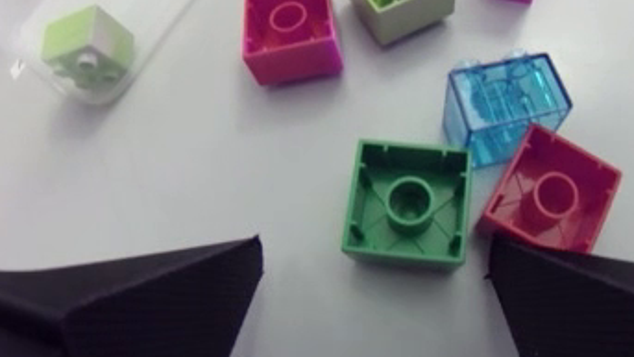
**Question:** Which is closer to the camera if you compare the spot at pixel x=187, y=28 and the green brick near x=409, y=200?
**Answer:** the green brick near x=409, y=200

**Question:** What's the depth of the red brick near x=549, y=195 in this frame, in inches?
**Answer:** 4.2 inches

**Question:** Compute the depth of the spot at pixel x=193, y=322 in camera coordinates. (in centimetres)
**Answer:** 7.7 centimetres

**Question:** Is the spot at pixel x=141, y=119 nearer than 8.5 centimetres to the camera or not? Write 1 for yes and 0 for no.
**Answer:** 0

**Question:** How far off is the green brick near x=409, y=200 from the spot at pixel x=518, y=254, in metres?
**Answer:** 0.034 metres

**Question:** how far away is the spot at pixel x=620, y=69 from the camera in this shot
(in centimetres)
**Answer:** 12.5 centimetres

